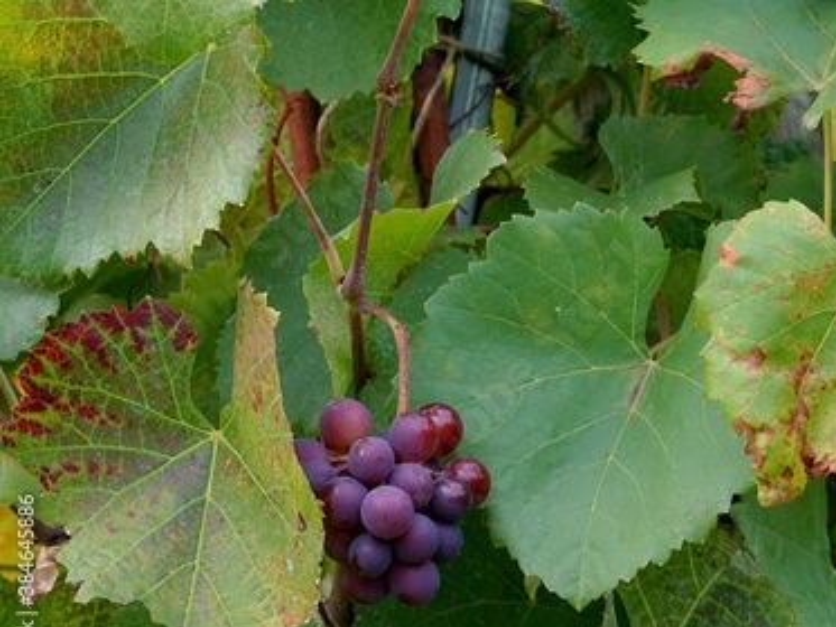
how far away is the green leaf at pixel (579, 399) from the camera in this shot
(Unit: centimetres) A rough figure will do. It's about 77 centimeters away.
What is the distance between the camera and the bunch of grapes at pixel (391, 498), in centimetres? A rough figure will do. 71 centimeters or so.
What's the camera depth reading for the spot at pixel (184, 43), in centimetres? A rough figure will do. I'd estimate 72 centimeters.
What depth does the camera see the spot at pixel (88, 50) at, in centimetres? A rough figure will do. About 76 centimeters from the camera.
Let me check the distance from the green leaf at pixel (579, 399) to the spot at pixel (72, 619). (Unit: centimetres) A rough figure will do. Close to 19 centimeters.
